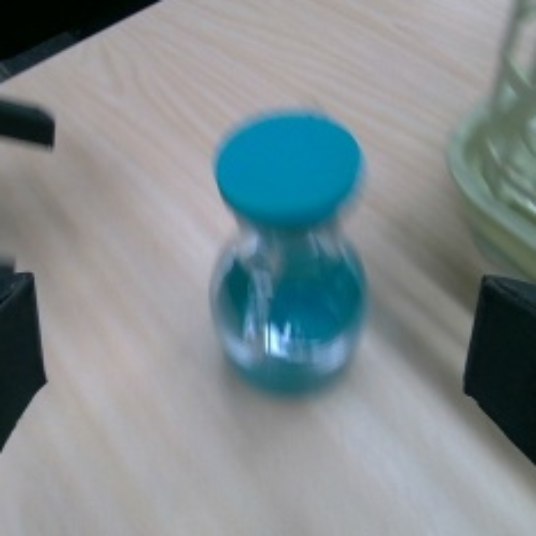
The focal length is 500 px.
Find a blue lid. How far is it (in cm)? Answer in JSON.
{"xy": [292, 161], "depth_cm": 14.4}
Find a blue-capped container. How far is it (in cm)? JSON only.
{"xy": [287, 278], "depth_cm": 17.0}
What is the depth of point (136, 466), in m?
0.218
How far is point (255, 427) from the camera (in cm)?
22.1
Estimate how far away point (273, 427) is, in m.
0.220
